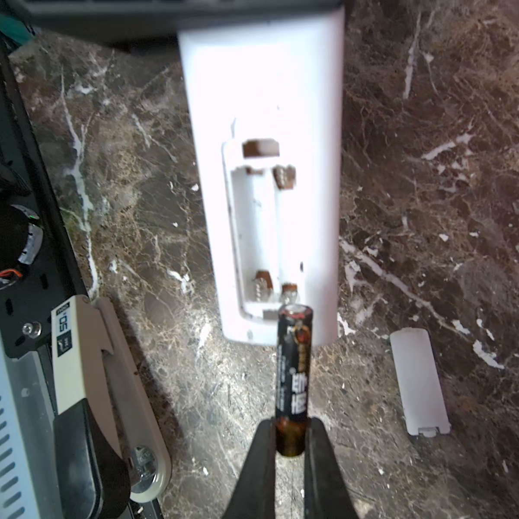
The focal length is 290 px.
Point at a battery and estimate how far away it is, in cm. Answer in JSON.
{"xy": [291, 377], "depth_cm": 8.4}
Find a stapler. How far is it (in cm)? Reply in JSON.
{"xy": [86, 381], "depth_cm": 19.6}
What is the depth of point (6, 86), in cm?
35.6
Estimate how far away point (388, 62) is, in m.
0.26
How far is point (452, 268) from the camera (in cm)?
20.7
